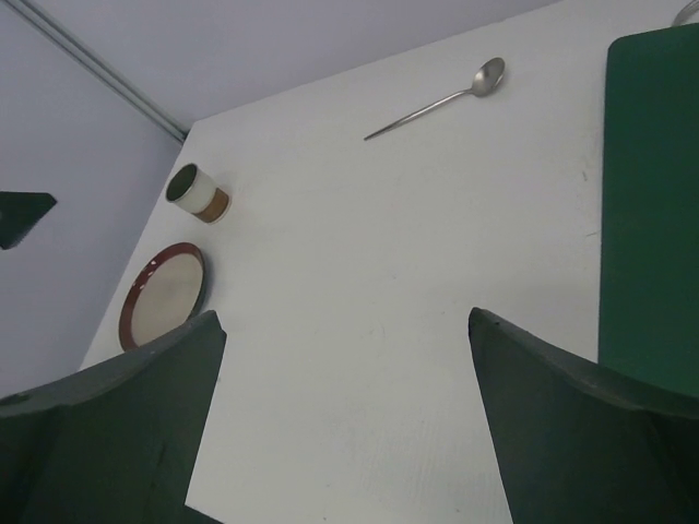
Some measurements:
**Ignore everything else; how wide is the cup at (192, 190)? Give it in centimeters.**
Around 6.9 cm, I'd say.

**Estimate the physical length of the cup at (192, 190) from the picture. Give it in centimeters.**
around 10.4 cm

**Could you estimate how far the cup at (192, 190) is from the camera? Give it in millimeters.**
Around 682 mm.

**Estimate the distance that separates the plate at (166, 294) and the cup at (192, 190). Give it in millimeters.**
About 180 mm.

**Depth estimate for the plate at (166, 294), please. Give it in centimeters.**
Looks like 71.4 cm.

